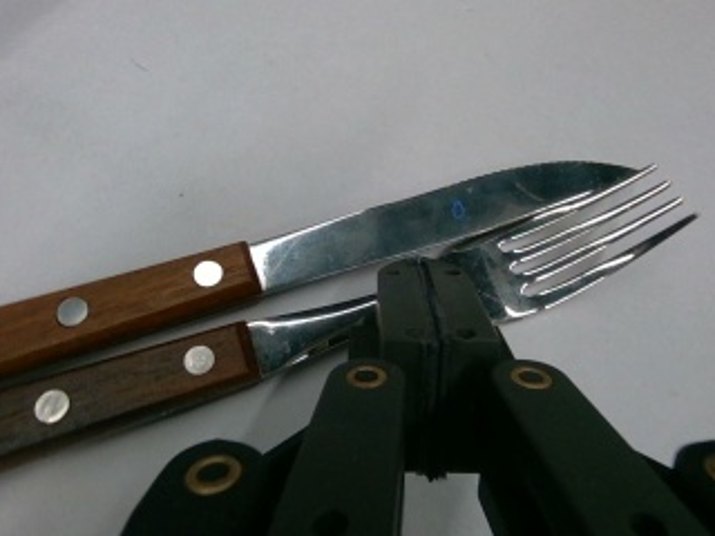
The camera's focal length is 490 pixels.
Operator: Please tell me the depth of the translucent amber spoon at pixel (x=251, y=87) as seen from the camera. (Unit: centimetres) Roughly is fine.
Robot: I don't see any translucent amber spoon in this image.
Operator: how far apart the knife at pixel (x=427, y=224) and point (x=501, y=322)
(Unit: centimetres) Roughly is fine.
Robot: ~3 centimeters
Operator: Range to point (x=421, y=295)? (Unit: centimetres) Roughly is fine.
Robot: Point (x=421, y=295) sits about 9 centimeters away.
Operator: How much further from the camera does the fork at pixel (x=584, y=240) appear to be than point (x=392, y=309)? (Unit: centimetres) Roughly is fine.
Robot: I'd say 4 centimeters.
